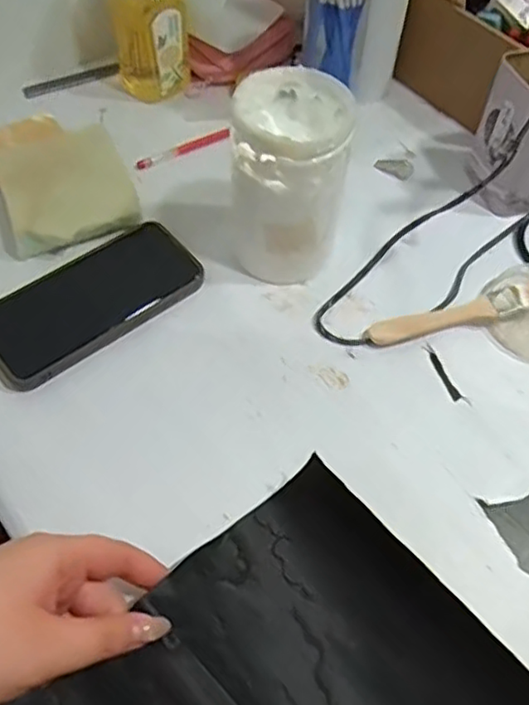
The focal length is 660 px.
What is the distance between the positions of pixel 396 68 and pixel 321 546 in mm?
481

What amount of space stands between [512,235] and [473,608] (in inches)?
12.24

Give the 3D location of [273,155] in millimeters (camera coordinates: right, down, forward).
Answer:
(6, -126, 415)

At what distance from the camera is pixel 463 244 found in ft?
1.76

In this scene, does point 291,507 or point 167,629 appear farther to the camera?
point 291,507

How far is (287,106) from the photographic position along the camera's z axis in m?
0.47

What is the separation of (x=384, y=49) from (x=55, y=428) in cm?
44.7

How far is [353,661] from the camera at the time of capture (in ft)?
1.22

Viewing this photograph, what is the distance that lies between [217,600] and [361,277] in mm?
267

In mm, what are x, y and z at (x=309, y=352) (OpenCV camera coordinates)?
(33, 0, 478)

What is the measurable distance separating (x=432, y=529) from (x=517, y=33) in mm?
430

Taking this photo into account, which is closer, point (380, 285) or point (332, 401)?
point (332, 401)

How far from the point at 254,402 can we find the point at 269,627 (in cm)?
14.6

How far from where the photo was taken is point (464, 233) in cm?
54.3

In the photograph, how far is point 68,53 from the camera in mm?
689

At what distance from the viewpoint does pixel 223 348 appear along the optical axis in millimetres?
478

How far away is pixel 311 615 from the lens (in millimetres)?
385

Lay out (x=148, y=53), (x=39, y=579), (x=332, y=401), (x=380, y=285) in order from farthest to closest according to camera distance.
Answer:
1. (x=148, y=53)
2. (x=380, y=285)
3. (x=332, y=401)
4. (x=39, y=579)

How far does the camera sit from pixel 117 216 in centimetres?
53.2

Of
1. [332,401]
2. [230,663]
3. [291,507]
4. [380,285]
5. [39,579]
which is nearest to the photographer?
[39,579]

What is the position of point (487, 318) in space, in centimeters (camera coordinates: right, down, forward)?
(17.0, -2.6, 49.7)

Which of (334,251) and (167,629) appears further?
(334,251)

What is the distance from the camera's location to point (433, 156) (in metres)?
0.60
